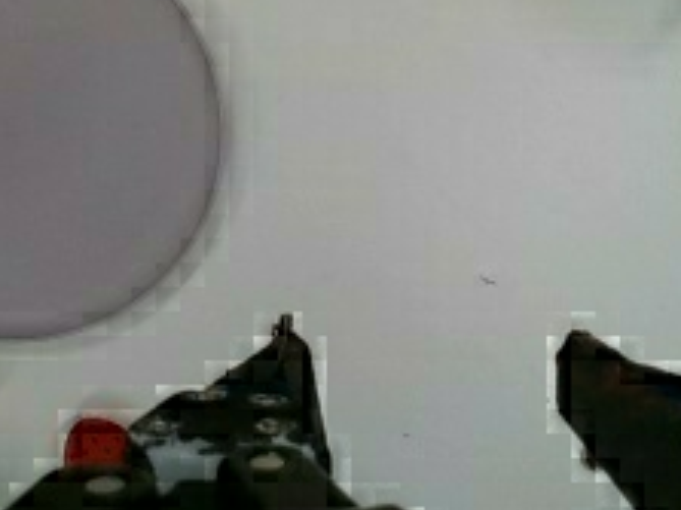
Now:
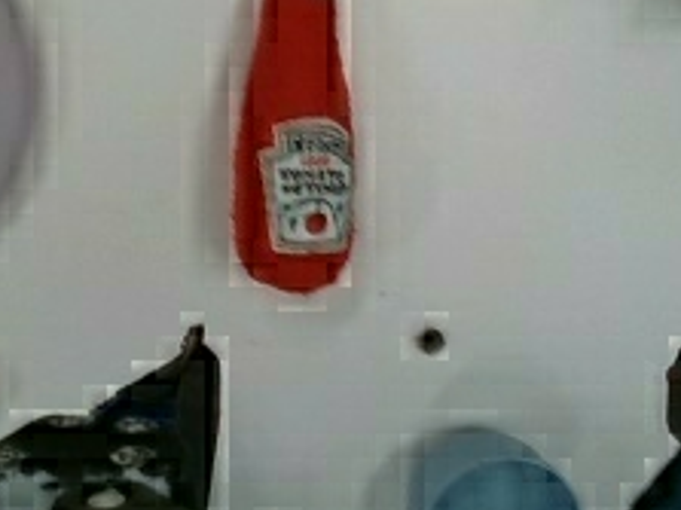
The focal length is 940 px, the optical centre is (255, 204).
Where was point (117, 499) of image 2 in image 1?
on the gripper
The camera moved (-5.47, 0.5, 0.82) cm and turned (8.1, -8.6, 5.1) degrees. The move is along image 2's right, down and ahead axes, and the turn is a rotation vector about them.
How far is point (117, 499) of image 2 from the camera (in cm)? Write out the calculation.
Same point in image 1: it moves with the camera, so can't triangulate
Depth ≈ 10.2 cm
